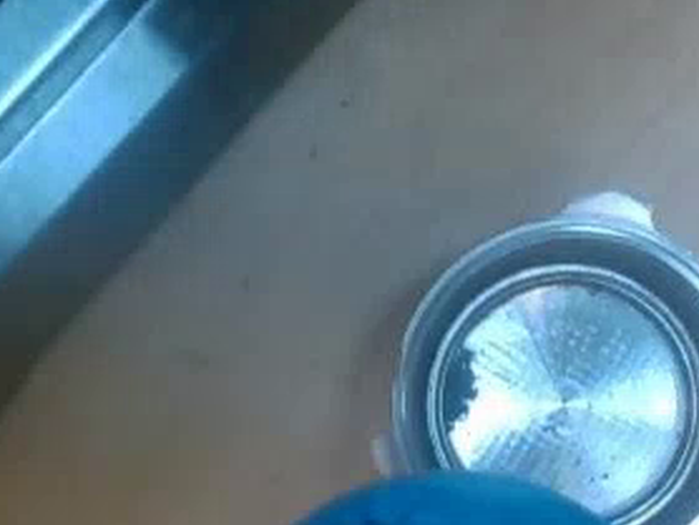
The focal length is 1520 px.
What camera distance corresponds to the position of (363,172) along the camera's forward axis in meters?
0.28

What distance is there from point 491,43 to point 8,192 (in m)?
0.10

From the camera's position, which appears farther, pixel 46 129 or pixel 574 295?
pixel 574 295

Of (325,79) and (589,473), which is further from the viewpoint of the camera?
(325,79)

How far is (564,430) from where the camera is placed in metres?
0.25

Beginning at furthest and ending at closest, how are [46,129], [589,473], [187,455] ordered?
[187,455] > [589,473] > [46,129]

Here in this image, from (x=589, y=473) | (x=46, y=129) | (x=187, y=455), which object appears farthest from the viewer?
(x=187, y=455)

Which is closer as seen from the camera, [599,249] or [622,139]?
[599,249]

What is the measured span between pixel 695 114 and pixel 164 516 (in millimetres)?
124

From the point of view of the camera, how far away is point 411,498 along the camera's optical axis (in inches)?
5.38

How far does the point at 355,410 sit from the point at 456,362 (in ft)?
0.11

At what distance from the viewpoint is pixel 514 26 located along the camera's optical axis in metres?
0.29

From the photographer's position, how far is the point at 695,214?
286 millimetres

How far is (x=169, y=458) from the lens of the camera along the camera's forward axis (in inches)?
10.80

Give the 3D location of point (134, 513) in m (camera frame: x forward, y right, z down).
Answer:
(0.272, -0.039, 0.045)

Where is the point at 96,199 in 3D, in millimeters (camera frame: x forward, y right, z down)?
(237, -39, -9)

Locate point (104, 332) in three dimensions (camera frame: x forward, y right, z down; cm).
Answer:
(27.8, -4.4, 1.3)

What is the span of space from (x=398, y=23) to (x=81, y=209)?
82 mm

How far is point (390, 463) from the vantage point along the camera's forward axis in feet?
0.90

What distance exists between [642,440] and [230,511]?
76 millimetres

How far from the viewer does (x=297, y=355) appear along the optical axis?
10.96 inches

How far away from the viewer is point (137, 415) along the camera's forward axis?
10.84 inches

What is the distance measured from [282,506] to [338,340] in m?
0.03
